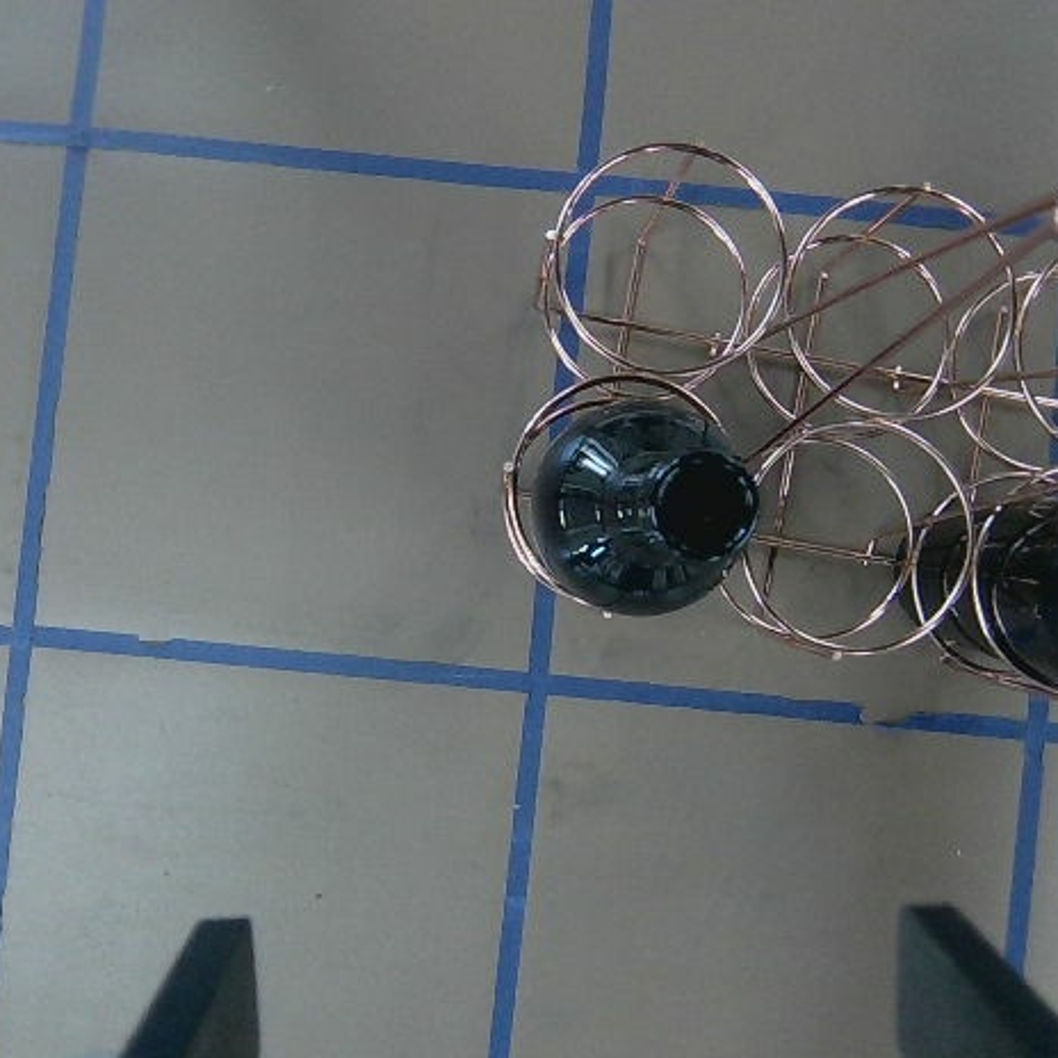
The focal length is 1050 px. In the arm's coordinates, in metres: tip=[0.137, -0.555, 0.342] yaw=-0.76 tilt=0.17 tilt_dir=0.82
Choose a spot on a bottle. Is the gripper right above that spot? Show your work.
Bottle: pixel (646, 500)
Going straight down, the gripper lands at: (521, 722)
Gap right in the image: about 0.025 m
Gap up in the image: about 0.076 m
Image right, in the arm's axes = (cos(yaw), sin(yaw)) = (cos(-0.76), sin(-0.76)) = (0.725, -0.689)
Image up, in the arm's axes = (-sin(yaw), cos(yaw)) = (0.689, 0.725)
Move = gap right * image right + gap up * image up = 0.025 * (0.725, -0.689) + 0.076 * (0.689, 0.725) = (0.070, 0.038) m
New position = tip + move = (0.137, -0.555) + (0.070, 0.038) = (0.207, -0.517) m
Length of the move = sqrt(0.070^2 + 0.038^2) = 0.080 m
Lined up (within 0.02 m)? 0.080 >= 0.02, so no
